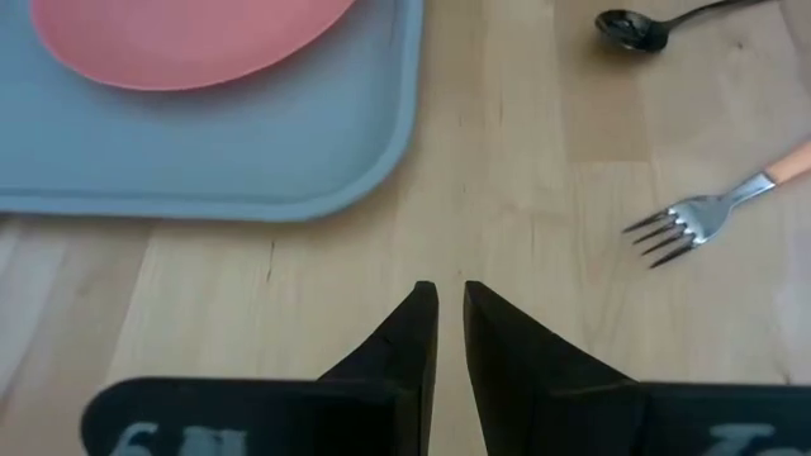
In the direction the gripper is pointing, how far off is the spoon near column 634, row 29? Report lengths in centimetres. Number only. 18.1
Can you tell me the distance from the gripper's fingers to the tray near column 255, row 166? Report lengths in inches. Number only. 7.2
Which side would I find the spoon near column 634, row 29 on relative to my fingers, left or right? right
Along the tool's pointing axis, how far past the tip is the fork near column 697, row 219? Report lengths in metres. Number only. 0.109
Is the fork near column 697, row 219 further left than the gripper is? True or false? false
